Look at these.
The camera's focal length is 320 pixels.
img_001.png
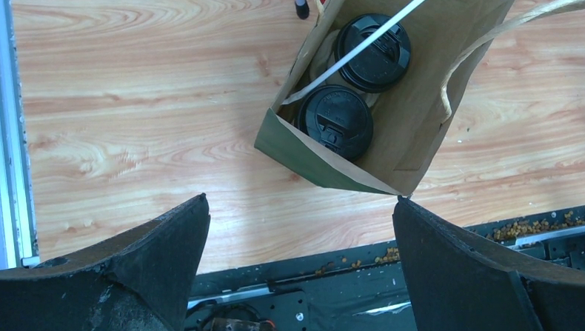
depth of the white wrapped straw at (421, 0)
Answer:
approx. 10.4 in
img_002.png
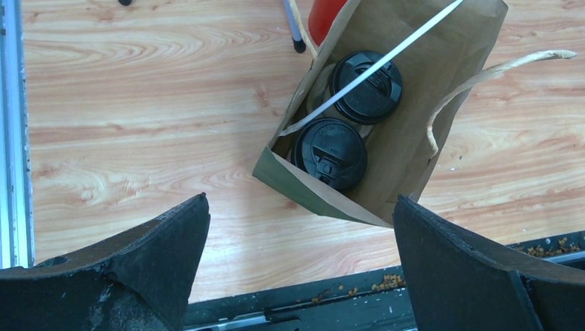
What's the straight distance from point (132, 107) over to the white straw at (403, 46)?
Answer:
approx. 14.9 in
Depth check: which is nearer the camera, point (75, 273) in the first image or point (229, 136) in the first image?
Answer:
point (75, 273) in the first image
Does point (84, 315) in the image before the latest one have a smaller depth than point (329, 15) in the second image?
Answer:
yes
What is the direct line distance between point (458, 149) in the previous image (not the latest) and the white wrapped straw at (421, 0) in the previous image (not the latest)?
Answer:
approx. 12.3 in
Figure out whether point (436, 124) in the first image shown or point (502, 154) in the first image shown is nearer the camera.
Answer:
point (436, 124) in the first image shown
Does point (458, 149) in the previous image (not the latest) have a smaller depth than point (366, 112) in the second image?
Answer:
no
